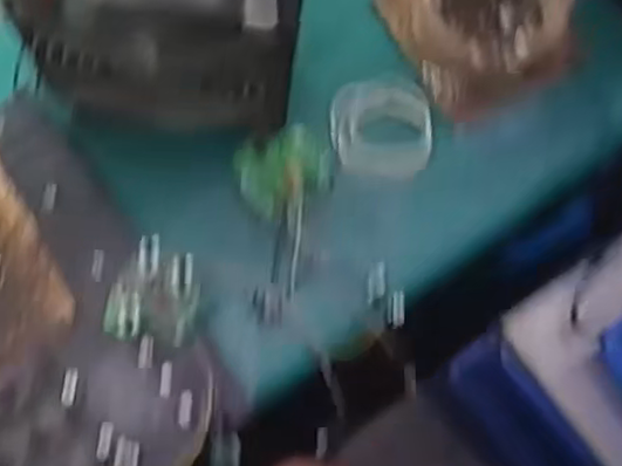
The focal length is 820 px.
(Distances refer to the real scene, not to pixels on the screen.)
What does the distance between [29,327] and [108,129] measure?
5.18 inches

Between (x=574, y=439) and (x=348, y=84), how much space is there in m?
0.381

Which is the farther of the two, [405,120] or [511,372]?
[511,372]

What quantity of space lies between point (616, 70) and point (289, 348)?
0.252 meters

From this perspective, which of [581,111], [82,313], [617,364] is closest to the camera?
[82,313]

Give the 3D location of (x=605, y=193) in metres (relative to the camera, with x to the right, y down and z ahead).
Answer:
(0.192, -0.025, 0.581)

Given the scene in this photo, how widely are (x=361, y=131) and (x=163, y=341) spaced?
17.9 centimetres

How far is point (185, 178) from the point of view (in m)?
0.492

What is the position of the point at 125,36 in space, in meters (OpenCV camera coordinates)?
(-0.099, -0.104, 0.436)

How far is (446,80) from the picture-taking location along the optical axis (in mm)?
520

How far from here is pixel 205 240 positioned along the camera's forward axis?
0.481m

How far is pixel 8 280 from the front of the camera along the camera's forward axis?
1.522 feet

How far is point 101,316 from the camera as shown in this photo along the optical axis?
461 mm

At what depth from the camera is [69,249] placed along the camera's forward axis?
0.471 m

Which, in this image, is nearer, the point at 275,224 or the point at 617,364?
the point at 275,224

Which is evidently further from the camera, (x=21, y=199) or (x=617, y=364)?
(x=617, y=364)

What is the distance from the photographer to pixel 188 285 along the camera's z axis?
45.8 centimetres

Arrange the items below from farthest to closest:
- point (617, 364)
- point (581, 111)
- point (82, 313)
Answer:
1. point (617, 364)
2. point (581, 111)
3. point (82, 313)

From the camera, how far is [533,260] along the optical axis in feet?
2.070

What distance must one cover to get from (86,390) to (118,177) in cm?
12.9

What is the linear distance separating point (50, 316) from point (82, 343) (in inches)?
0.98

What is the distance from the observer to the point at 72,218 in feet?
1.564

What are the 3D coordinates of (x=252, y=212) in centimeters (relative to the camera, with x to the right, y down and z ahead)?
(-3.6, -1.2, 49.0)
